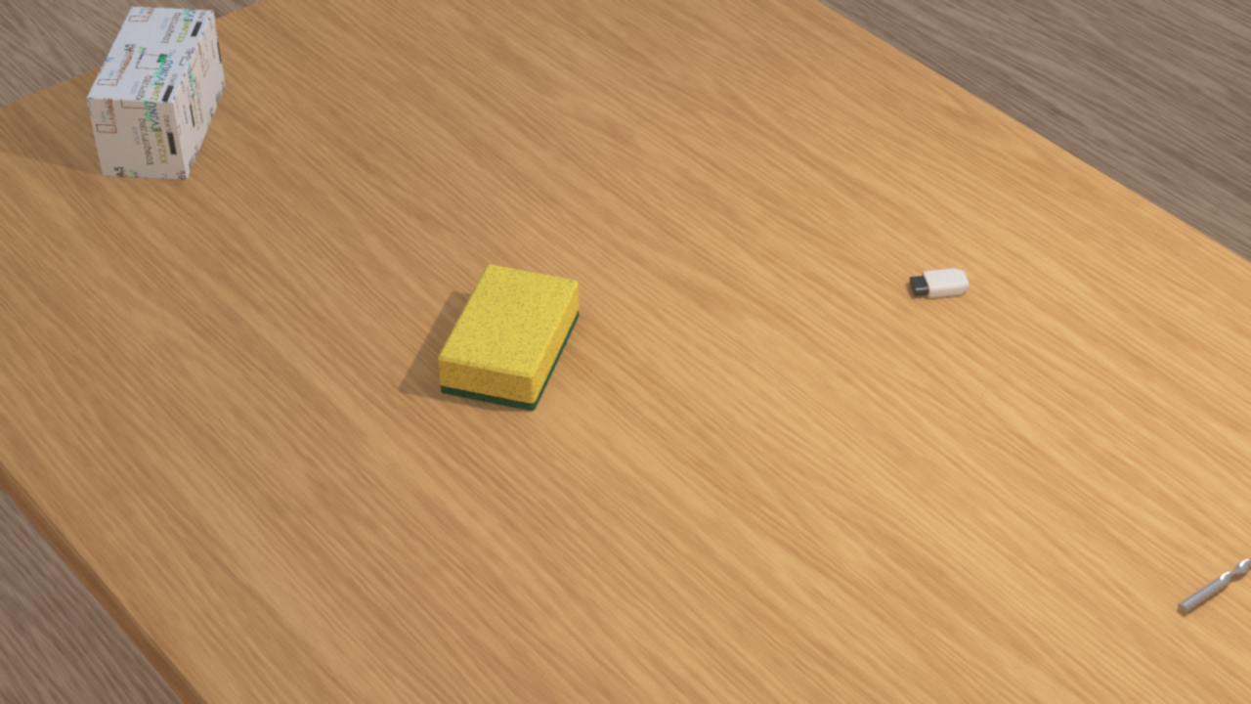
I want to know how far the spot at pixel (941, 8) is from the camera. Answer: 9.8 feet
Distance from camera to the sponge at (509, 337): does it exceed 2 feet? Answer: Yes
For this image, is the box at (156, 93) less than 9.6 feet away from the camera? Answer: Yes
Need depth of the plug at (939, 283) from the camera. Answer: 4.8 feet
